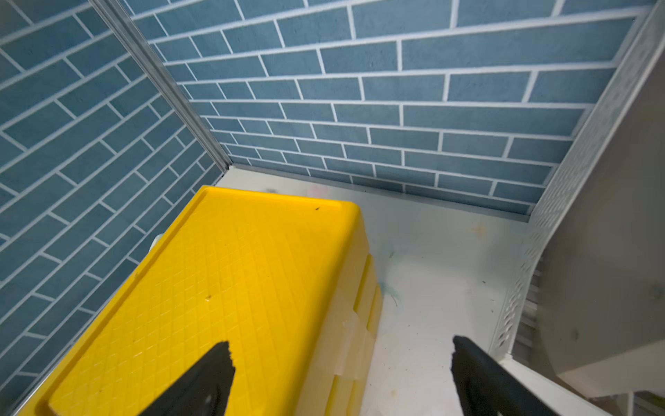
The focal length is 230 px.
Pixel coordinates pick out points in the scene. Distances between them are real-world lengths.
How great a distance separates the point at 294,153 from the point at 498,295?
18.71 inches

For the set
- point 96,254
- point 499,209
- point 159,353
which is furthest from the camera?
point 96,254

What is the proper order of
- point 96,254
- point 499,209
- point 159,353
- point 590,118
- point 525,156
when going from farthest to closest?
point 96,254 > point 499,209 > point 525,156 > point 590,118 > point 159,353

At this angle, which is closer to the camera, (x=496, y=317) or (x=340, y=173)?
(x=496, y=317)

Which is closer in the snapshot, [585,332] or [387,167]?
[585,332]

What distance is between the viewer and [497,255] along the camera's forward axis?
367mm

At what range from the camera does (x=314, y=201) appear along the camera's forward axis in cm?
20.6

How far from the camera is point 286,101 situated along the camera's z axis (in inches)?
18.27

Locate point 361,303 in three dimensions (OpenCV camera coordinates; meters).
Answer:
(0.026, 0.080, 0.229)

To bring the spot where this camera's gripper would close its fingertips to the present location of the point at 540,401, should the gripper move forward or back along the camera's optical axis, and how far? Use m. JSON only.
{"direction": "back", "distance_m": 0.032}

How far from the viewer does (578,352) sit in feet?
0.61

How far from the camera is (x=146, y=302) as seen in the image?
7.41 inches

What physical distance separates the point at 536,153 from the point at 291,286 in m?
0.39

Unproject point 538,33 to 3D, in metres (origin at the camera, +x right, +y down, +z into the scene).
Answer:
(0.221, -0.185, 0.254)

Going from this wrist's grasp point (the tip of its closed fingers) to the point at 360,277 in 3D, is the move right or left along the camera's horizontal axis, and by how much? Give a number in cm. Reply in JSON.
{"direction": "right", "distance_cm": 2.3}

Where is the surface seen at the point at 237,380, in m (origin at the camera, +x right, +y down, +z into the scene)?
(-0.058, 0.091, 0.138)

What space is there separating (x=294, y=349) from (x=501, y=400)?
10.6 centimetres

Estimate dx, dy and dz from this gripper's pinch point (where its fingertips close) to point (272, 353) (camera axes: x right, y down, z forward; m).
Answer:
(-0.039, 0.027, 0.047)

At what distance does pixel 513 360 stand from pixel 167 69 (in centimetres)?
80.5

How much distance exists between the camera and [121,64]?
50.1 cm

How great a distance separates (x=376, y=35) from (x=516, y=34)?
16.5 cm

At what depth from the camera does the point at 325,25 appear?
1.116 feet

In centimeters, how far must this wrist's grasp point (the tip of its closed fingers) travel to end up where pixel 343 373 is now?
13.6

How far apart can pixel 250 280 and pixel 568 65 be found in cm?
38.9

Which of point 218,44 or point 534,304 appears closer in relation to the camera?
point 534,304

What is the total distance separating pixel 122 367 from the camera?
161 mm

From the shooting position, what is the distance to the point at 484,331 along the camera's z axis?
0.31m
